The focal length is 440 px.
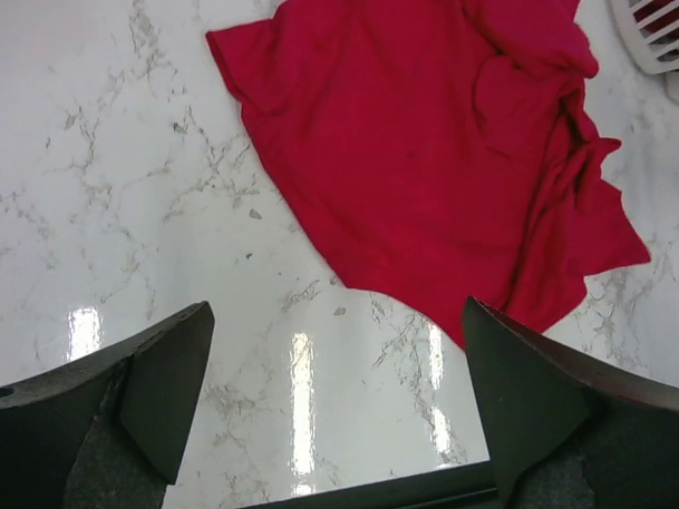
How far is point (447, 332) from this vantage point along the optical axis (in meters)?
0.395

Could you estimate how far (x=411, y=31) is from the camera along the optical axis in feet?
1.389

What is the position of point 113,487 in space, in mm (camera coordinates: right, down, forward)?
(-45, 46, 85)

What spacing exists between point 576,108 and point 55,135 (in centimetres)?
48.2

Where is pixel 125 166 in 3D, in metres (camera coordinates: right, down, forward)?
(-0.155, -0.064, 0.314)

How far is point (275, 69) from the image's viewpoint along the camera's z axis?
35.8 centimetres

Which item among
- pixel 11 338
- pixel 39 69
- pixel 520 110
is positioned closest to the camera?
pixel 11 338

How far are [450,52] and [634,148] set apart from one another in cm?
28.7

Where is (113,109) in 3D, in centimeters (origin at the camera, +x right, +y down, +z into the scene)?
(-16.5, -10.6, 31.7)

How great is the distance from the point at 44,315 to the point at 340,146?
25.0 centimetres

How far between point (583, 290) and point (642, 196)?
190 millimetres

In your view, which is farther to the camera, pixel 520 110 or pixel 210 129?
pixel 520 110

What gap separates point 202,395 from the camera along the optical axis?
12.27 inches

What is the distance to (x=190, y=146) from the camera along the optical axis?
33.4 centimetres

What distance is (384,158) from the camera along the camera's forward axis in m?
0.386

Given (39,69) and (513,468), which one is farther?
(39,69)

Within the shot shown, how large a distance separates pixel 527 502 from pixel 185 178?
303 millimetres

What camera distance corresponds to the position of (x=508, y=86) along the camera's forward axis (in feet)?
1.486

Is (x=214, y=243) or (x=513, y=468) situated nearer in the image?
(x=513, y=468)

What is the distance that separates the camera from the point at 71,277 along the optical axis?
0.291m

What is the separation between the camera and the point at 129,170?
0.315 meters

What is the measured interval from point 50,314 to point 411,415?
285mm

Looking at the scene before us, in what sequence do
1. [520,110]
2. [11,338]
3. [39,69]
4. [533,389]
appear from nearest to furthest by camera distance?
[533,389]
[11,338]
[39,69]
[520,110]
